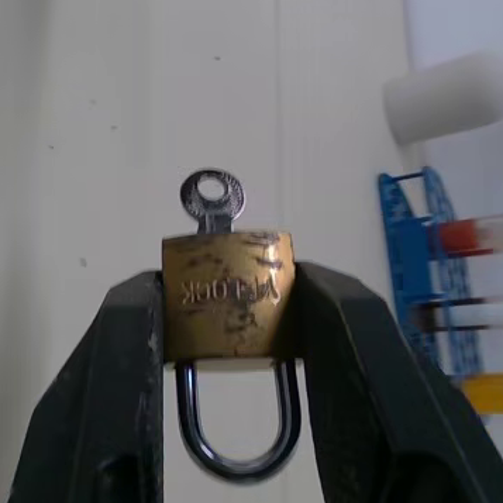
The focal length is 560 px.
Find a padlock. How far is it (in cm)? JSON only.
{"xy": [226, 279], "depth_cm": 9.1}
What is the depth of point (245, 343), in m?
0.09
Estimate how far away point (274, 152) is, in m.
0.34
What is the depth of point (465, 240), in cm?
50.0
